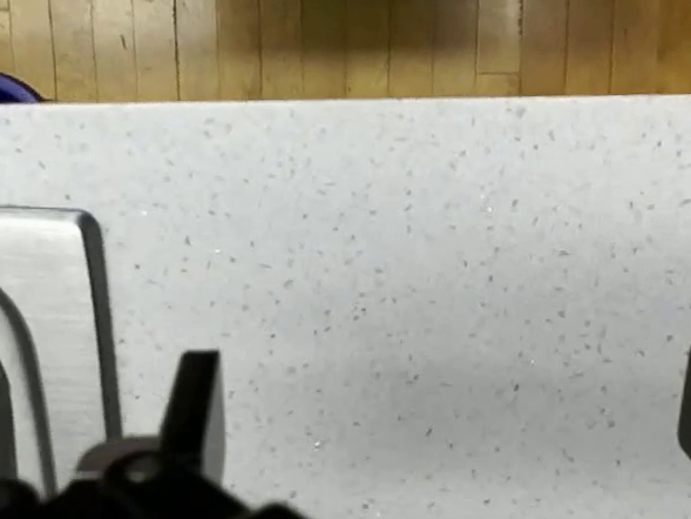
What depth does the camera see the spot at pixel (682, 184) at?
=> Around 33.6 centimetres
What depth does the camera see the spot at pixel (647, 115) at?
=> Around 33.2 centimetres
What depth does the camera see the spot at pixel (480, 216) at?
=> Around 34.1 centimetres
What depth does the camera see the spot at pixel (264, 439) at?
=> Around 36.2 centimetres
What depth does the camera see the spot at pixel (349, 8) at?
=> Around 116.7 centimetres
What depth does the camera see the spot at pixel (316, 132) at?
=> Around 33.7 centimetres
